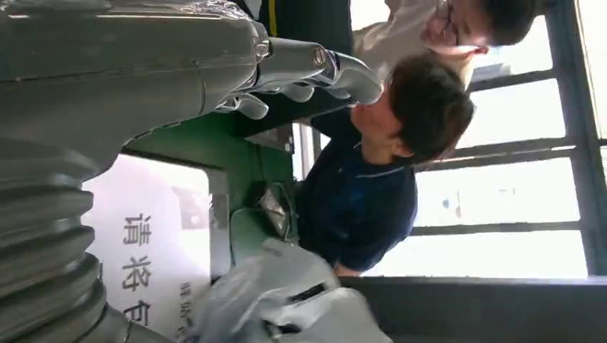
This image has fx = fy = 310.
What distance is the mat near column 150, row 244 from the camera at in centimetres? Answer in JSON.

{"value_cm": 29.4}

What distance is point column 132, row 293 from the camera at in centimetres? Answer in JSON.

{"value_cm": 26.6}

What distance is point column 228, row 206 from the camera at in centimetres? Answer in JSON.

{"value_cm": 44.1}

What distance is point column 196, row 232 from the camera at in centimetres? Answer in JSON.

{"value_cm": 36.0}

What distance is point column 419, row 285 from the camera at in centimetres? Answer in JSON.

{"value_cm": 28.3}

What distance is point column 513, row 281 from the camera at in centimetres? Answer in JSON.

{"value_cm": 26.2}

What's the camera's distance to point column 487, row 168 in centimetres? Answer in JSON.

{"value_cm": 169.1}

